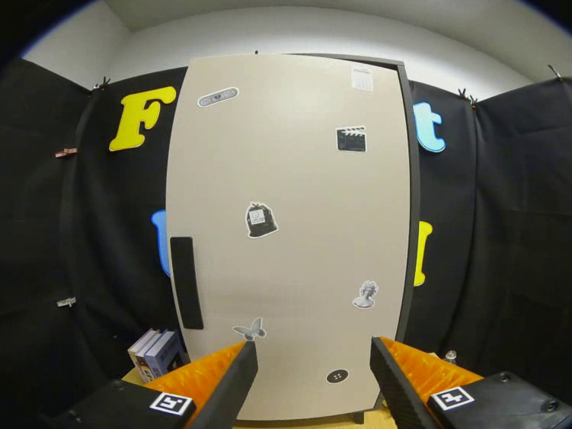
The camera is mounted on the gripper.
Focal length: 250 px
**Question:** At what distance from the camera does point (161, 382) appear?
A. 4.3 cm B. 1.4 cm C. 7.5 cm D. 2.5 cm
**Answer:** C

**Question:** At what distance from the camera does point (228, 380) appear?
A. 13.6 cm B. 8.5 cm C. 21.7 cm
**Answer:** B

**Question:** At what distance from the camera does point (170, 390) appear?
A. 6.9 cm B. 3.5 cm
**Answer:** A

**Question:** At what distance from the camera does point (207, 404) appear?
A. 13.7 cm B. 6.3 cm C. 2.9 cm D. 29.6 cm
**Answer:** B

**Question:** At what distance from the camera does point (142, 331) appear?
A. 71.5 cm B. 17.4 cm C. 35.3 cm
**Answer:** A

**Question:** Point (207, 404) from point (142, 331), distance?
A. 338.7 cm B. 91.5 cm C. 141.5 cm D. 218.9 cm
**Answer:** B

